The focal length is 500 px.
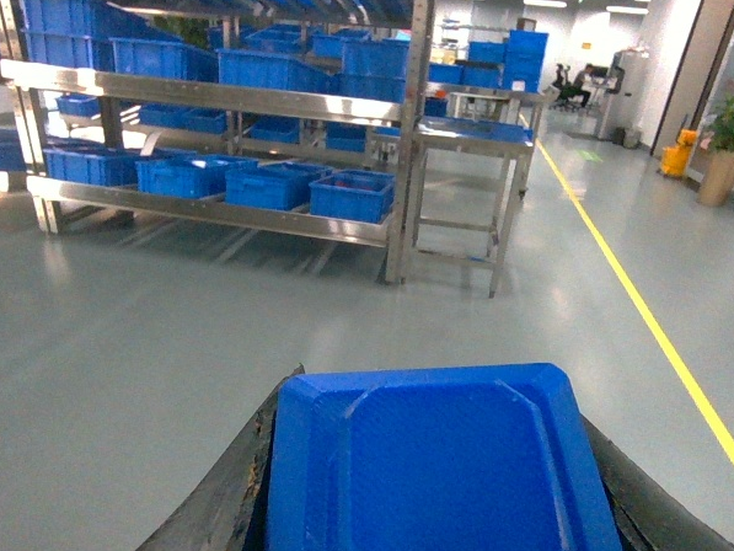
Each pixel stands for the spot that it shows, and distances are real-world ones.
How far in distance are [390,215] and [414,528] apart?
239.4 centimetres

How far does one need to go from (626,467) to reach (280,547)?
52 mm

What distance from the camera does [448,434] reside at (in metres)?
0.068

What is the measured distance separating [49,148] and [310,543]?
3025 mm

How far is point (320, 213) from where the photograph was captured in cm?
231.6

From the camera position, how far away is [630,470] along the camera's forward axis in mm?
75

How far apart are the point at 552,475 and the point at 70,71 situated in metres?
2.702

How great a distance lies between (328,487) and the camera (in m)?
0.064

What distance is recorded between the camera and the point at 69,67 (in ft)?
7.405

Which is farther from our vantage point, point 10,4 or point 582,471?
point 10,4

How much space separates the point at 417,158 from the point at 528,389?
227.4cm

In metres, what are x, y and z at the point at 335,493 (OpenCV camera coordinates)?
(-0.004, 0.028, 0.064)

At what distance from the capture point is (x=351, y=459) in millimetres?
66

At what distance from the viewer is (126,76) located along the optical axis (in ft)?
7.189

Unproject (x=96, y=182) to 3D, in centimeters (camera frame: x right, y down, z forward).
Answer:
(-130.6, -44.9, 243.9)

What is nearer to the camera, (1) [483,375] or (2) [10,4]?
(1) [483,375]

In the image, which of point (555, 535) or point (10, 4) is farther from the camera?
point (10, 4)

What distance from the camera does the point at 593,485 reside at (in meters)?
0.064

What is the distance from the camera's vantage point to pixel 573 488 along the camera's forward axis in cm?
6.4

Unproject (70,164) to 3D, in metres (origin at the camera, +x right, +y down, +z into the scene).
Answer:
(-1.429, -0.538, 2.439)

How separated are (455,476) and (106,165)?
2.701 meters
